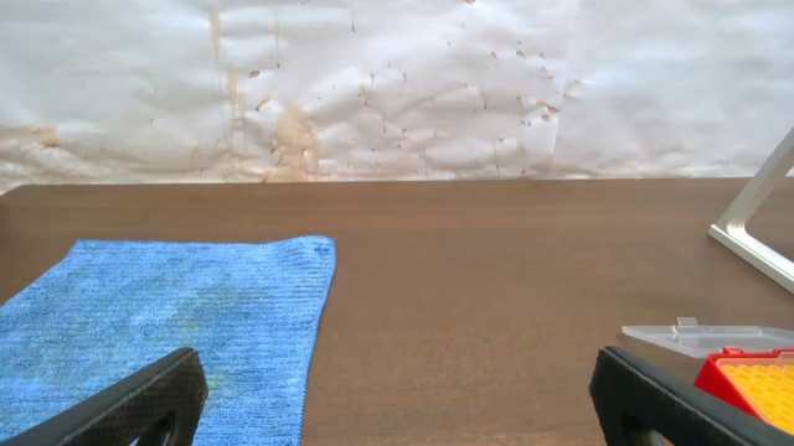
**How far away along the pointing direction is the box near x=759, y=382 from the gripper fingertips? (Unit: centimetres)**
10.8

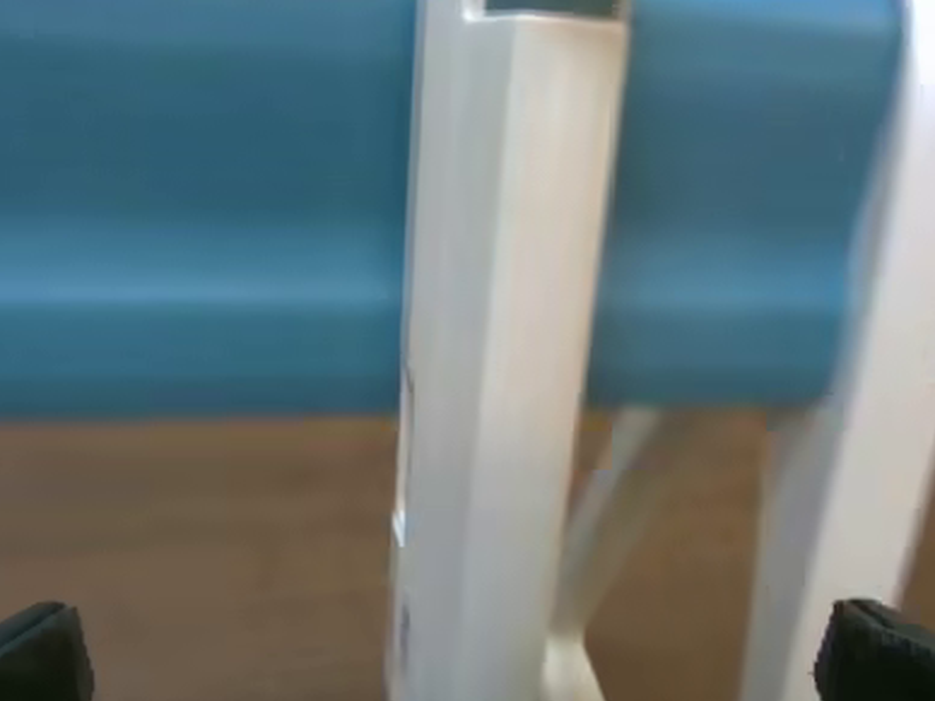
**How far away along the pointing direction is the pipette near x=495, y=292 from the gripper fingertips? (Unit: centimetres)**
4.3

